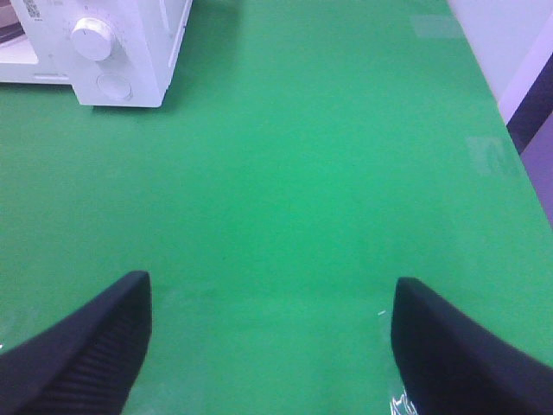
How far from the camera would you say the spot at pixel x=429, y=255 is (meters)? 0.408 meters.
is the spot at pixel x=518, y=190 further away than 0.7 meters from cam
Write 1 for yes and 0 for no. 0
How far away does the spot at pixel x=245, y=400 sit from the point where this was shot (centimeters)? 32.8 centimeters.
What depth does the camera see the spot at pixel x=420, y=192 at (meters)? 0.453 meters.
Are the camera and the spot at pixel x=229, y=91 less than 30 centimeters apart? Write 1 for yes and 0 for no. 0
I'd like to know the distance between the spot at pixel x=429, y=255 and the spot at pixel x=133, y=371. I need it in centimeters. 35.1 centimeters.
